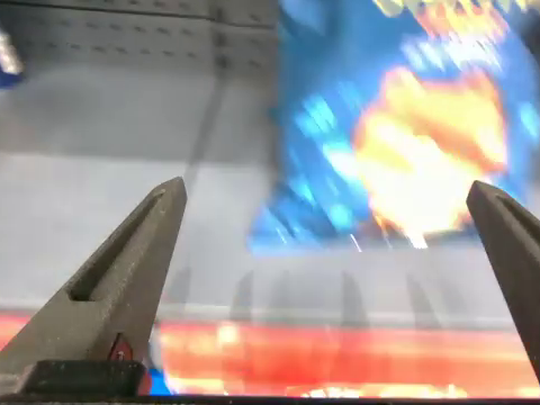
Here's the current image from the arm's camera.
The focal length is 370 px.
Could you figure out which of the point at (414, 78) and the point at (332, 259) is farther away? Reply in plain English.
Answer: The point at (332, 259) is the farther one.
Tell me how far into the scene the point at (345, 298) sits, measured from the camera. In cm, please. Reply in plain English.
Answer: About 22.5 cm.
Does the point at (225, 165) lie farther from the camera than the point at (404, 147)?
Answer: Yes
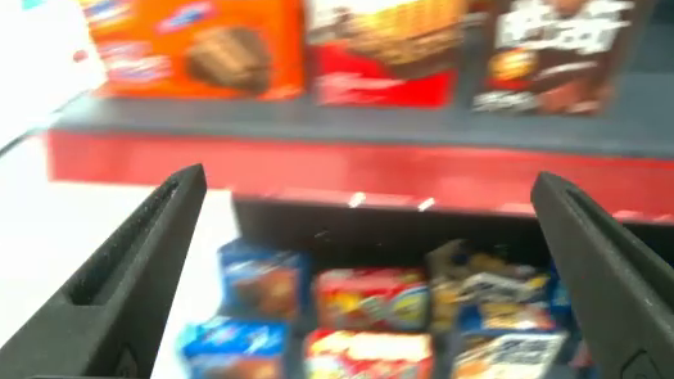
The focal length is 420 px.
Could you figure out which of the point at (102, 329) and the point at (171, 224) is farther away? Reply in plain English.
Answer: The point at (171, 224) is the farther one.
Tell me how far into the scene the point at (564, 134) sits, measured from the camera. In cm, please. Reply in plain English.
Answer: About 29.6 cm.
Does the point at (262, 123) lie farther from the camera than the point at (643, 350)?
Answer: Yes
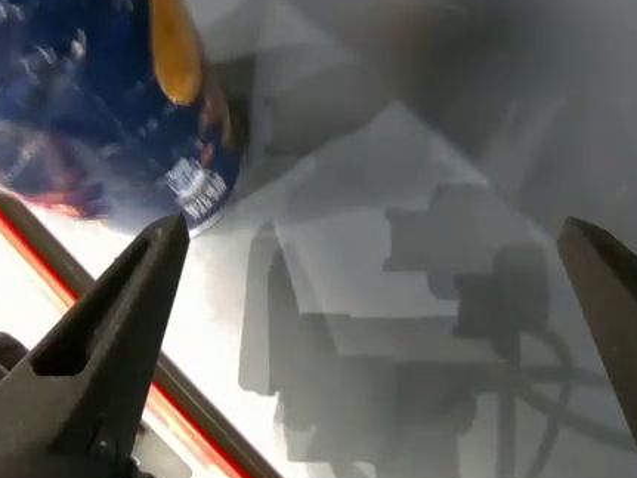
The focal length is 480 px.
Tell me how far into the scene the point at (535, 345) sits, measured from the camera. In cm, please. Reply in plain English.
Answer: About 18.3 cm.
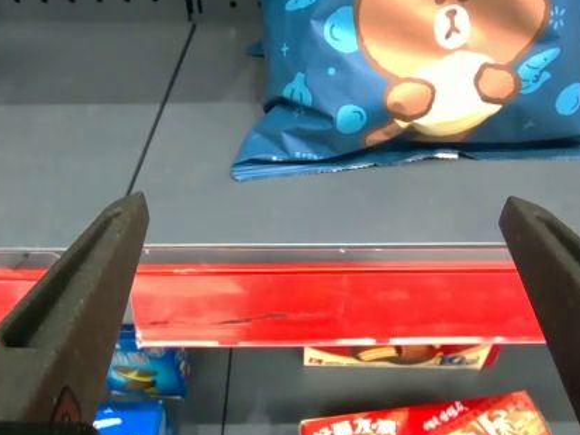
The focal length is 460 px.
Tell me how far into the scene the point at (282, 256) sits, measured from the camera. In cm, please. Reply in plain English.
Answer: About 21.0 cm.
